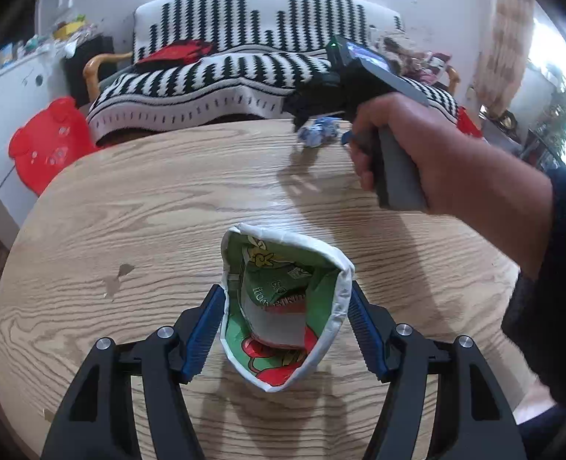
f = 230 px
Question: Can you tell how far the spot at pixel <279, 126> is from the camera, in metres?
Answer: 0.358 metres

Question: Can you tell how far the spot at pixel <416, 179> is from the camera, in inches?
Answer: 5.3 inches

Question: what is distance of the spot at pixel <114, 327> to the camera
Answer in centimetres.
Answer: 14.0 centimetres

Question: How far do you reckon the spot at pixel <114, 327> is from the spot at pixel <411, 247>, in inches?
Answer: 11.6 inches

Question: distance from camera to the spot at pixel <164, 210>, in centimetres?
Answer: 22.5 centimetres

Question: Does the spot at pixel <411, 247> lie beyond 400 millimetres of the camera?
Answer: no

